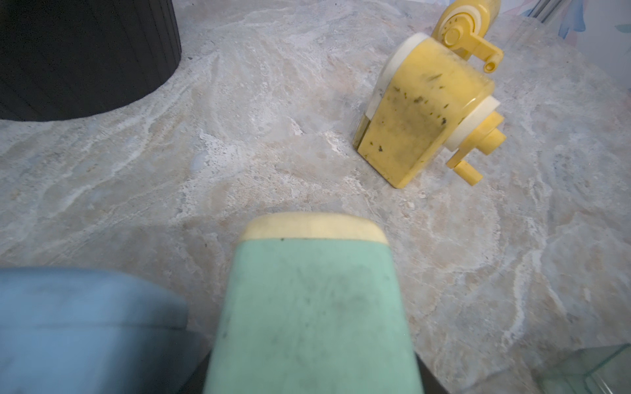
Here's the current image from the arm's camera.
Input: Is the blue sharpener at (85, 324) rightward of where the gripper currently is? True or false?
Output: false
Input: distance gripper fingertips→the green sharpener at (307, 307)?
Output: roughly 4 centimeters
